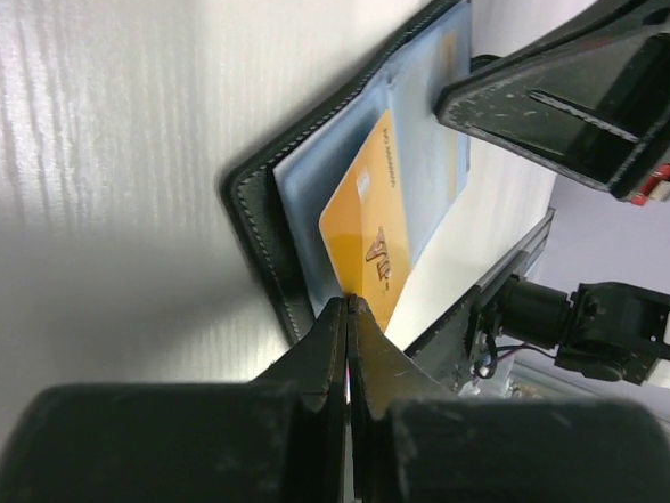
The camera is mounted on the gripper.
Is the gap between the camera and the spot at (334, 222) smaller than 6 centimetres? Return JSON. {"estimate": false}
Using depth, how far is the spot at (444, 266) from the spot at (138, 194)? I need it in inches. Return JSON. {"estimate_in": 9.2}
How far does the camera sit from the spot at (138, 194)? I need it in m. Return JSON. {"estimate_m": 0.094}
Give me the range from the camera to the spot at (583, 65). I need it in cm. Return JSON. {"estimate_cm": 16.8}
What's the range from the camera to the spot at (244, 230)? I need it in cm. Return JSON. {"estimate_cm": 11.9}
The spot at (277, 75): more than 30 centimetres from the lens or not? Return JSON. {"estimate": false}
